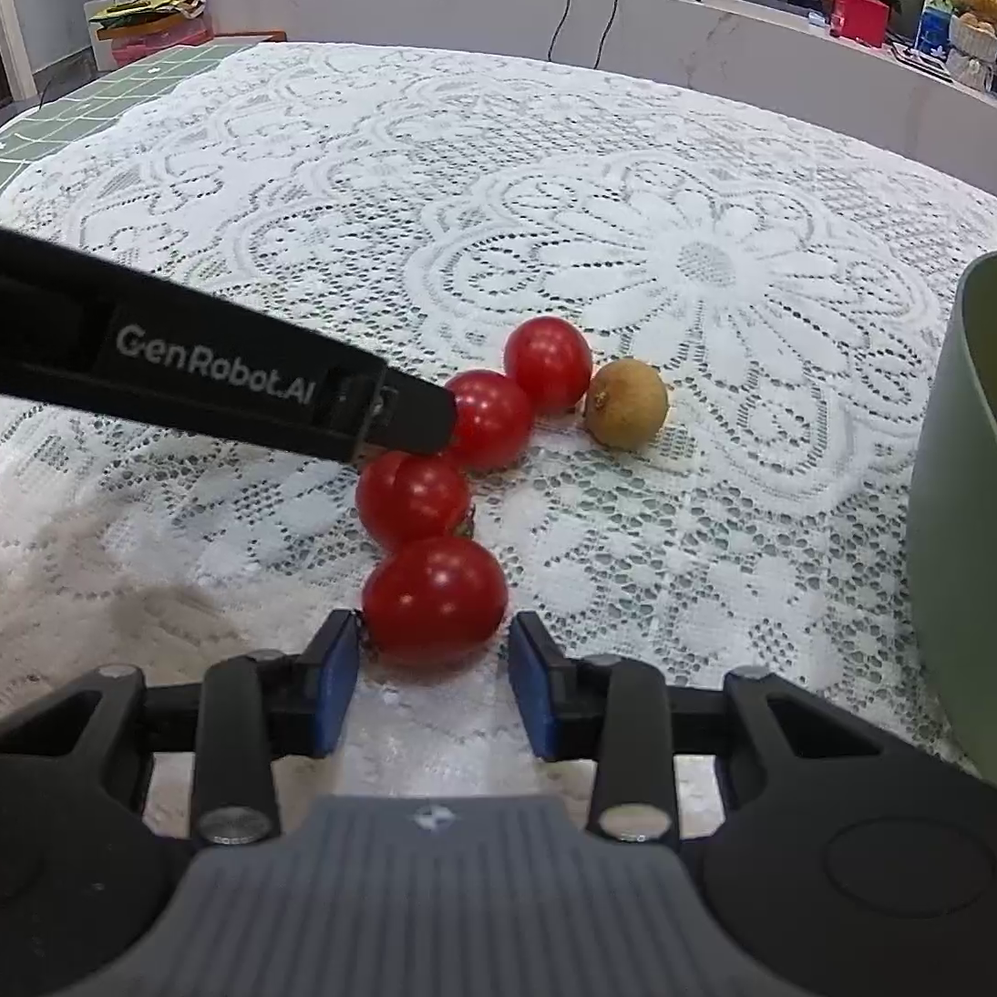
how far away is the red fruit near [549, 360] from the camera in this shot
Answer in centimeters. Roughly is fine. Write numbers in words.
Twenty-one centimetres
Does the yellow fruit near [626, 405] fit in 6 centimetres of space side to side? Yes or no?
Yes
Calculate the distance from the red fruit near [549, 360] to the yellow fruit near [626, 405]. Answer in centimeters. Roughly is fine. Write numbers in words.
Three centimetres
